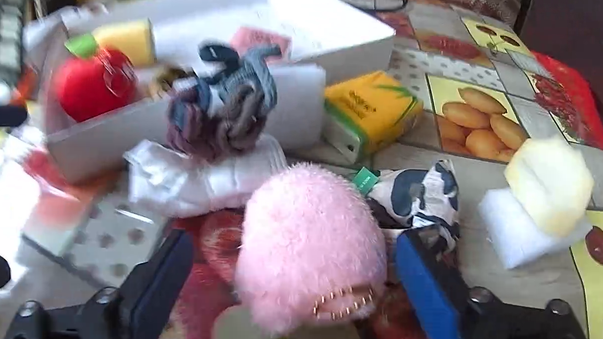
1. How wide do my fingers need to spread to hold the pink plush at (312, 238)?
About 56 millimeters.
2. Range to the pink plush at (312, 238)?
About 106 millimeters.
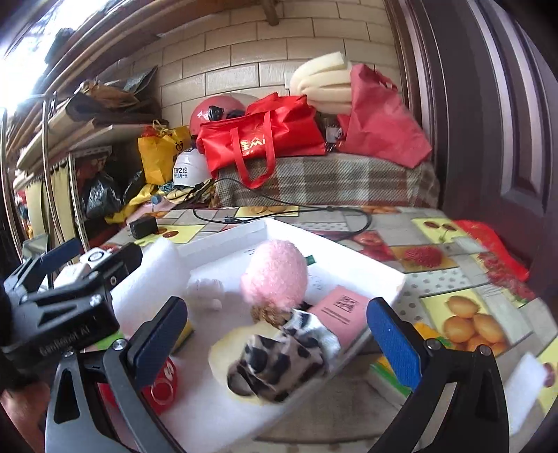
3. Range to the pink packet?
About 177 millimeters.
